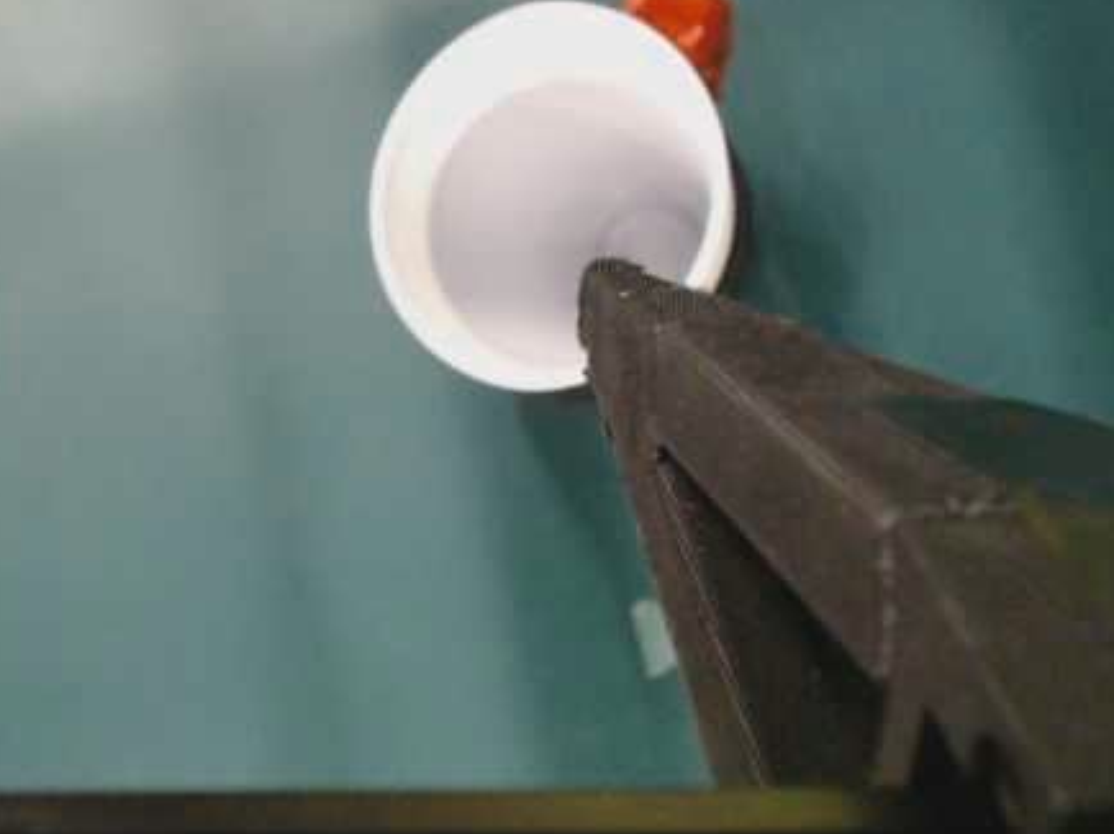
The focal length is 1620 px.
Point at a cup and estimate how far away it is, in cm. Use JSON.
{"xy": [555, 196], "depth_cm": 39.6}
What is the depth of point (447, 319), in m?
0.35
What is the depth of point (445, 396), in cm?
42.1
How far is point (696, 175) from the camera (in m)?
0.38
